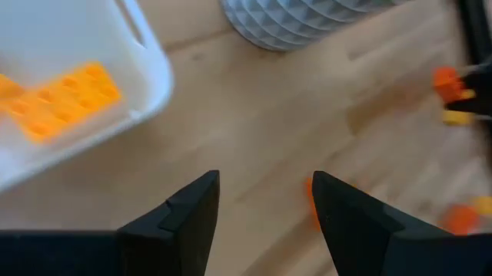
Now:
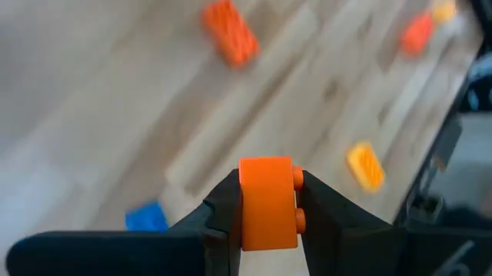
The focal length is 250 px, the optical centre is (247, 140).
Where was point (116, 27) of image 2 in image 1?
[247, 184]
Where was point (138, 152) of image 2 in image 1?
out of view
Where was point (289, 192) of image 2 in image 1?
moved
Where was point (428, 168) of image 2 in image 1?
out of view
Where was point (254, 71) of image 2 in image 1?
hidden
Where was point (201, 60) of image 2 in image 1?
[297, 220]
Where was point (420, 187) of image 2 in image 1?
out of view
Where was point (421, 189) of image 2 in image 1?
out of view
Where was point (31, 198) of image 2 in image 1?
out of view
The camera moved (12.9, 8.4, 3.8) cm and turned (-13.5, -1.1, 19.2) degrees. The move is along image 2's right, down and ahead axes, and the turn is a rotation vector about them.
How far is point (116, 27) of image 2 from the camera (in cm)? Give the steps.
In image 1: (247, 184)
Lens distortion: small
Without the rotation = (247, 184) rotated by (13.5, 1.1, -19.2) degrees = (256, 123)
Shift in x = 256 − 116 = 140 px
Pixels from centre = 256 − 247 = 9 px
Depth = (focal length × move right − pixels from centre × move ahead) / shift = (250 × 12.9 − 9 × 3.8) / 140 = (3225 − 34.2) / 140 = 3190.8 / 140 = 22.8 cm
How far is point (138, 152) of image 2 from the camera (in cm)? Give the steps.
In image 1: out of view, so can't triangulate
Depth ≈ 23.8 cm
